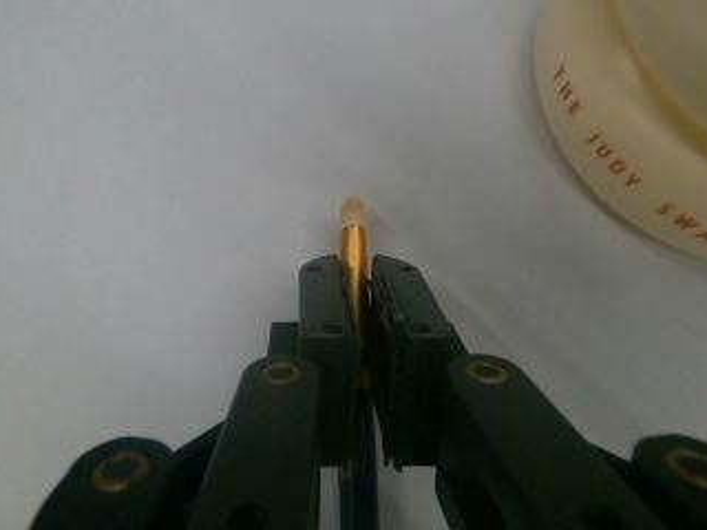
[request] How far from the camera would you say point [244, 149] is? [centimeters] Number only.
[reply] 12.3
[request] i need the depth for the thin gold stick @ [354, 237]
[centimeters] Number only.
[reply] 9.8
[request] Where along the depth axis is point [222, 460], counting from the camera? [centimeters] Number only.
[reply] 5.2
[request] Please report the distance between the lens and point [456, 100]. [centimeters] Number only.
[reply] 12.9
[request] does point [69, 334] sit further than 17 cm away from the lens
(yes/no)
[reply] no
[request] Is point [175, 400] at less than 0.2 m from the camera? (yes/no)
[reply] yes
